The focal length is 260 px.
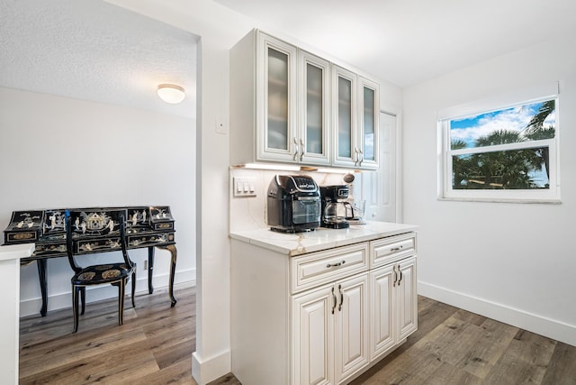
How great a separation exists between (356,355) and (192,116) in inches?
130

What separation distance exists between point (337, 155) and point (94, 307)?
9.64ft

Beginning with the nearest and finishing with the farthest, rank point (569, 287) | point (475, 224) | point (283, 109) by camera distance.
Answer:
point (283, 109), point (569, 287), point (475, 224)

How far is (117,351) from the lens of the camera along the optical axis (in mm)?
1992

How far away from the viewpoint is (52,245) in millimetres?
2344

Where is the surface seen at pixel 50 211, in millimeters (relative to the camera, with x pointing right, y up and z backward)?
(-2264, -180, -2512)

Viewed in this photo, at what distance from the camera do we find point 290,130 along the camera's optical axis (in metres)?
1.68

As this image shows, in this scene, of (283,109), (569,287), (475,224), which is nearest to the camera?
(283,109)

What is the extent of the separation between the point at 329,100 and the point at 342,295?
1306 mm

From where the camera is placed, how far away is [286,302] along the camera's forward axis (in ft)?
4.26

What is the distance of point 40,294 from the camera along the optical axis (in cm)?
268

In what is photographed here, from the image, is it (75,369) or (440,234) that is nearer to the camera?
(75,369)

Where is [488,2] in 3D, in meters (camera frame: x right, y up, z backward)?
(1.30, 1.24, -1.71)

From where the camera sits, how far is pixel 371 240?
1707 mm

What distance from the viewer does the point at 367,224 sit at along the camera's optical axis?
7.19ft

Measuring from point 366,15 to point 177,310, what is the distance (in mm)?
3081

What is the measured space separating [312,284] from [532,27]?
2.48 meters

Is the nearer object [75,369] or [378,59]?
[75,369]

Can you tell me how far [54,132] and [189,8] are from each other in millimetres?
2236

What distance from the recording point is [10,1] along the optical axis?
1.43 m

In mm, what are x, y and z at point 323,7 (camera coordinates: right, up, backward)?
(240, 1244, -1773)

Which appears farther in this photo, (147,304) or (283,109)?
(147,304)

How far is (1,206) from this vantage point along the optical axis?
2543 mm
